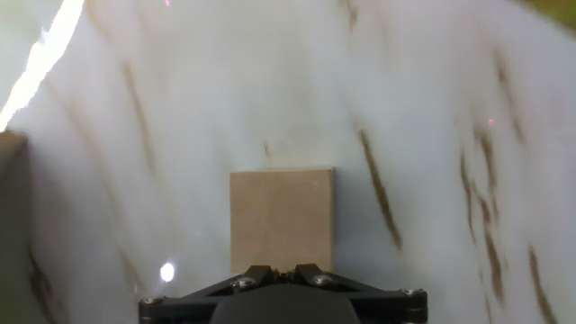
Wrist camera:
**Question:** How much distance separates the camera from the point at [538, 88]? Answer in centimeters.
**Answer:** 26.3

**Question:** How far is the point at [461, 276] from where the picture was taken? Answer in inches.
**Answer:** 11.1

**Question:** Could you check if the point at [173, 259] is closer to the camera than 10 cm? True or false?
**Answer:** False.

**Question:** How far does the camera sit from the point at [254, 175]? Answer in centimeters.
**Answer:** 23.3

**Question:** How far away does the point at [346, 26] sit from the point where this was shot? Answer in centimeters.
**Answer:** 27.6

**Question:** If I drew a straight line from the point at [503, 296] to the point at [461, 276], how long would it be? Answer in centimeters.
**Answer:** 3.1

